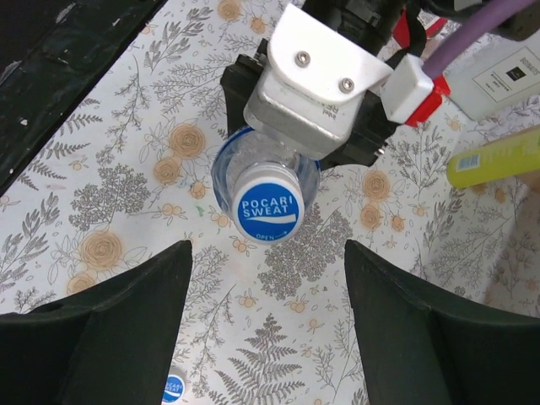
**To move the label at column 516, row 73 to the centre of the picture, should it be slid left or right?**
left

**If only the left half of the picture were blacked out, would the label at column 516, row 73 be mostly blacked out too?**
no

